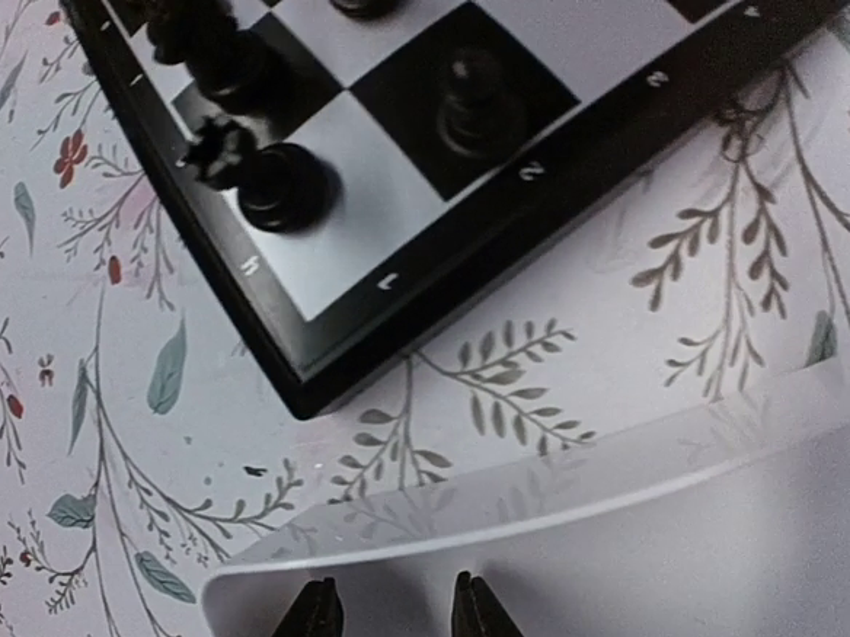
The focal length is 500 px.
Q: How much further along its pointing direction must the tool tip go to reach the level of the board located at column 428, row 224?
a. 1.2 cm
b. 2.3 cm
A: b. 2.3 cm
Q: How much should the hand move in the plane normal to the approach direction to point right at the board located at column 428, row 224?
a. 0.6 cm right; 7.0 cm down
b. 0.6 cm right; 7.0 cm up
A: b. 0.6 cm right; 7.0 cm up
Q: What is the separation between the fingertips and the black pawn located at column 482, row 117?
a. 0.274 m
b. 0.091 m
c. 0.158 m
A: b. 0.091 m
